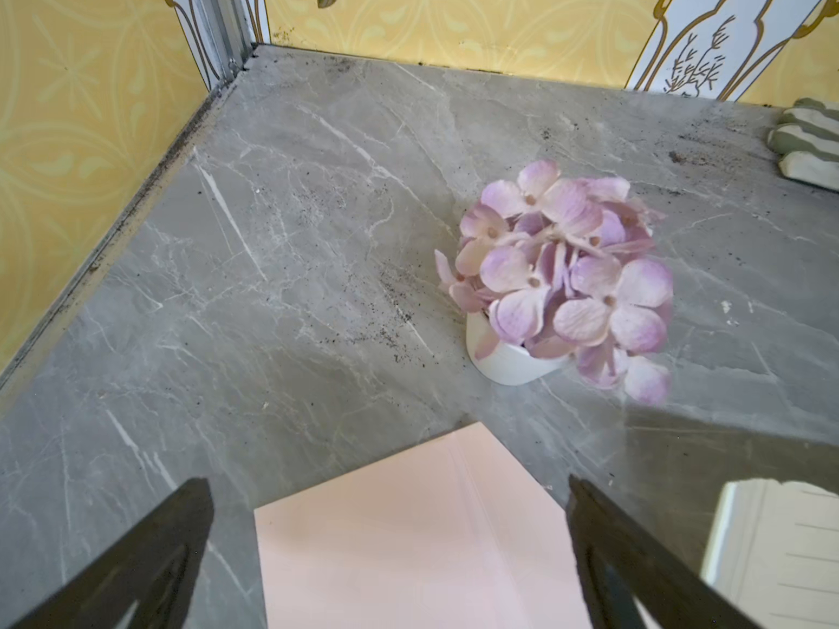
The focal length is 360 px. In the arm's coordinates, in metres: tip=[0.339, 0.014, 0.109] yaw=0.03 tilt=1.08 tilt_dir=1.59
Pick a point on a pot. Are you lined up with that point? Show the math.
Pot: pixel (510, 366)
Spot straight below the gripper: (378, 530)
Error right in the picture ~ 0.071 m
Error up in the picture ~ 0.070 m
Picture right, in the arm's axes = (cos(yaw), sin(yaw)) = (cos(0.03), sin(0.03)) = (1.000, 0.030)
Picture up, in the arm's axes = (-sin(yaw), cos(yaw)) = (-0.030, 1.000)
Move = error right * picture right + error up * picture up = 0.071 * (1.000, 0.030) + 0.070 * (-0.030, 1.000) = (0.069, 0.072) m
Goal = tip + move = (0.339, 0.014) + (0.069, 0.072) = (0.408, 0.086) m
Distance to move = sqrt(0.069**2 + 0.072**2) = 0.100 m
Lined up (within 0.02 m)? 0.100 >= 0.02, so no
